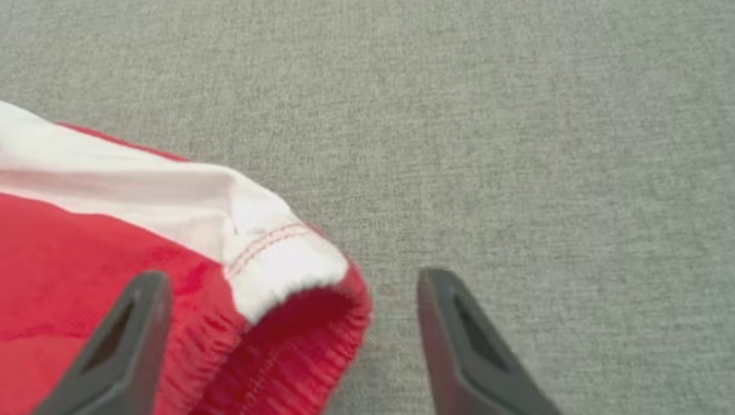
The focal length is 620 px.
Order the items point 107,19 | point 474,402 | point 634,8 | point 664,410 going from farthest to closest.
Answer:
point 107,19 → point 634,8 → point 664,410 → point 474,402

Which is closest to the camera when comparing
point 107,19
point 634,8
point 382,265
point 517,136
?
point 382,265

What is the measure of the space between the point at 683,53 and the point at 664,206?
0.213ft

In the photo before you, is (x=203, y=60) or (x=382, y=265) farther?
(x=203, y=60)

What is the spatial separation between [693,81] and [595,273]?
8.0 cm

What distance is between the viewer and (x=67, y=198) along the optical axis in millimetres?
187

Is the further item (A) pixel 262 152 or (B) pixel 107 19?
(B) pixel 107 19

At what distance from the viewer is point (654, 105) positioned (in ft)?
0.681

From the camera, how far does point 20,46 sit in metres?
0.256

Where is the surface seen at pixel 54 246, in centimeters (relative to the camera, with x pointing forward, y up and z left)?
(17.7, -1.2, 9.4)

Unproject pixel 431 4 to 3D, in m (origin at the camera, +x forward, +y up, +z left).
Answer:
(0.247, 0.076, -0.023)

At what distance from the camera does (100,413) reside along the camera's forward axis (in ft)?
0.239

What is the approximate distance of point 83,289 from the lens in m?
0.168

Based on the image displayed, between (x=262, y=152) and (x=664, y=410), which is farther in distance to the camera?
(x=262, y=152)

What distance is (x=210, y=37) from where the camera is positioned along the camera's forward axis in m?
0.246

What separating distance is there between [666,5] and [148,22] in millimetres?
196

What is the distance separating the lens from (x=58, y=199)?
188 mm

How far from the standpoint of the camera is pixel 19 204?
7.39 inches

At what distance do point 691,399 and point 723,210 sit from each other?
5.6 cm

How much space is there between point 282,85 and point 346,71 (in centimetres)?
2.3

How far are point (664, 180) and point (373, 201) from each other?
0.267 feet

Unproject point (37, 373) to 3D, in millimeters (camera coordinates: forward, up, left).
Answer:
(148, -43, 85)

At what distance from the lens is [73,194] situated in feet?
0.614
